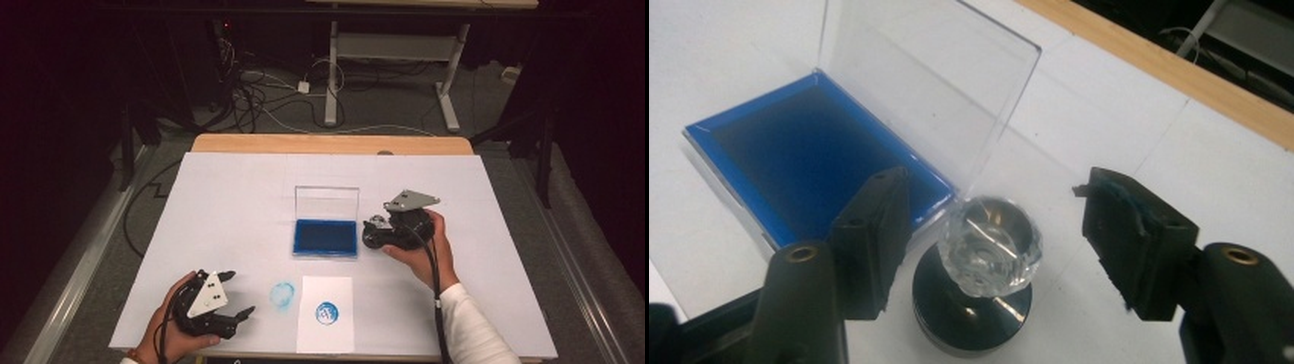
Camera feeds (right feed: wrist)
In this image, is the crystal knob at 989,253 narrower than 0.06 m?
(1) No
(2) Yes
2
Give the depth of the crystal knob at 989,253 relative to the camera.
(1) 0.058 m
(2) 0.104 m
(3) 0.032 m
(4) 0.186 m
2
